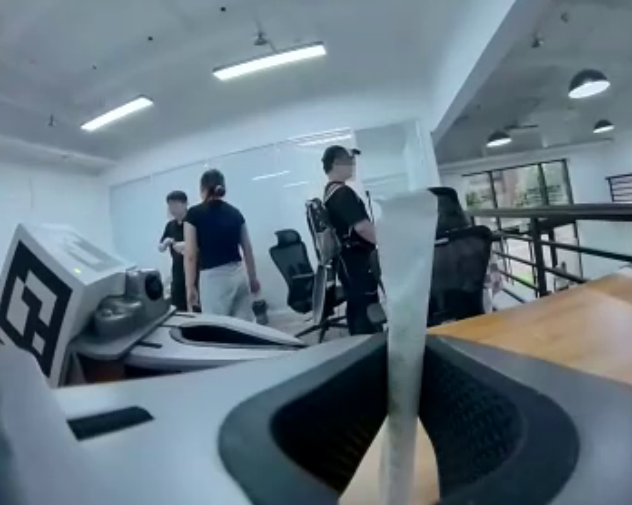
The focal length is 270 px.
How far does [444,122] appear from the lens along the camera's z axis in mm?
2901

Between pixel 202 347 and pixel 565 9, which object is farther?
pixel 565 9

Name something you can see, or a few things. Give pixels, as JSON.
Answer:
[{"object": "pale strip", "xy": [404, 278]}]

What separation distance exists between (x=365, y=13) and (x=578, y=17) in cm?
314.8

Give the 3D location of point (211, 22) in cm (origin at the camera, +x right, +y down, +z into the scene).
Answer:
(-148.5, -265.3, 278.1)

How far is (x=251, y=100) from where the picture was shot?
3.840 metres

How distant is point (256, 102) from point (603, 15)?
5432mm

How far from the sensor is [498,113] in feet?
14.873

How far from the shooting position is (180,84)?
12.567 feet

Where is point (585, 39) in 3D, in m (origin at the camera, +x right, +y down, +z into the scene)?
(4.070, -3.441, 2.149)

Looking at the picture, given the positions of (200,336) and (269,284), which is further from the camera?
(269,284)

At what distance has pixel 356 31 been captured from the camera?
2972 millimetres

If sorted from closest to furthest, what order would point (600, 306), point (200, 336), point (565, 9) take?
point (200, 336)
point (600, 306)
point (565, 9)

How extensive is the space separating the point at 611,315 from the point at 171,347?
0.886 m

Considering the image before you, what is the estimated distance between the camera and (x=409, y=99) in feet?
10.804

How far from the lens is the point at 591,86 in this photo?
5.365 ft

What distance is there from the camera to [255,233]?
13.621 ft

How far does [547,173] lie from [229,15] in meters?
6.750
